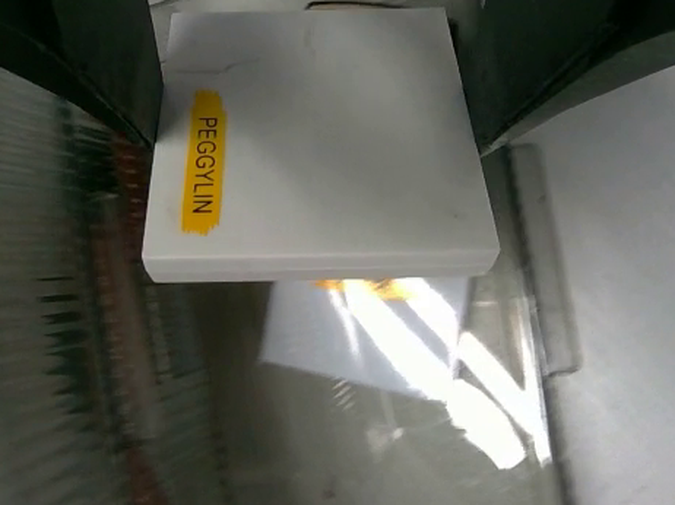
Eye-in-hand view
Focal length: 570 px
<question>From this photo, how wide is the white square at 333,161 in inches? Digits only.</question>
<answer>2.9</answer>
